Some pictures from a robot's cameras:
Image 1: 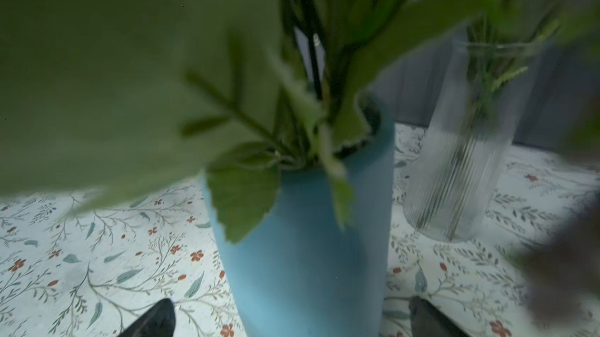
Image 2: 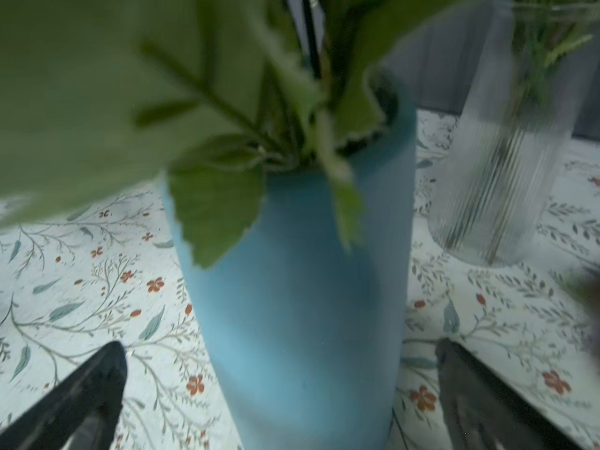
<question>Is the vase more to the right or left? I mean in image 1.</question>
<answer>Right</answer>
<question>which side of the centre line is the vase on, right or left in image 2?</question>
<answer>Right</answer>
